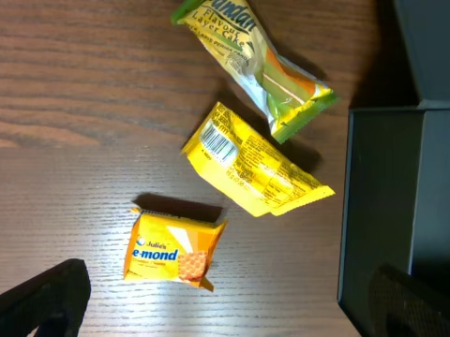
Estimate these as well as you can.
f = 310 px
[request] How far apart are the jaw tips and the green packet at (290,94)?
[A] 15 cm
[B] 21 cm
[reply] [A]
[request] How far off is the yellow snack packet at (235,159) from the hand's fingertips?
[A] 3 cm
[B] 6 cm
[C] 13 cm
[reply] [C]
